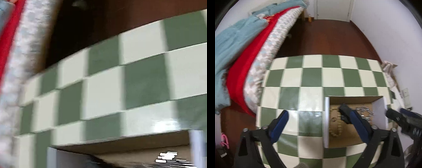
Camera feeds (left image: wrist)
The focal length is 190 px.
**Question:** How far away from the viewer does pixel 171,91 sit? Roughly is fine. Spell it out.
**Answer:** Twenty-four centimetres

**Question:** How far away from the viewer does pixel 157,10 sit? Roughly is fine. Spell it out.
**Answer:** Ninety-three centimetres

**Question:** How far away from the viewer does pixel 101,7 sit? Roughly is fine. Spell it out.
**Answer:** One hundred twenty-four centimetres

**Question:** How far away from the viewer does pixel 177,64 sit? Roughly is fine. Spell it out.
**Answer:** Twenty-five centimetres

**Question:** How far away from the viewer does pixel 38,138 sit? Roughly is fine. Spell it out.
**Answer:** Thirty-six centimetres

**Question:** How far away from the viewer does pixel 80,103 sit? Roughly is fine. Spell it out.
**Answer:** Thirty-three centimetres

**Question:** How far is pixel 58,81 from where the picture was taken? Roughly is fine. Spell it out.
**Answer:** Thirty-nine centimetres

